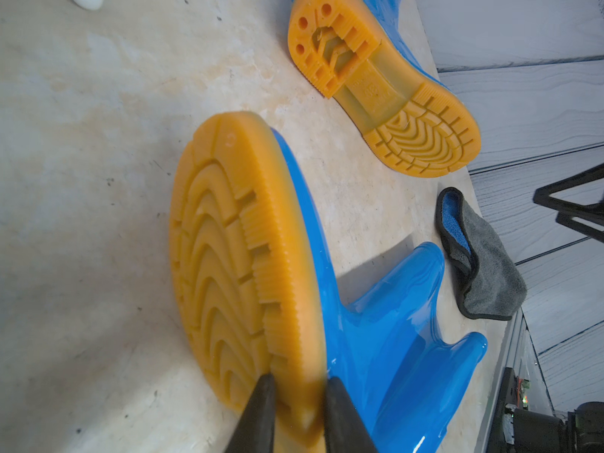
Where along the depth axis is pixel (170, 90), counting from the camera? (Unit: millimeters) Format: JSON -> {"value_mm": 142}
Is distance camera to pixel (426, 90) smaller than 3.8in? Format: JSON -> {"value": false}
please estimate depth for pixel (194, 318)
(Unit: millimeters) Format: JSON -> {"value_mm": 112}
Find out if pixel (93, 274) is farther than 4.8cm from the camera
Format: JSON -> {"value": true}
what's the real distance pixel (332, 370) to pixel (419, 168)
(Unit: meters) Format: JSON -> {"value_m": 0.268}
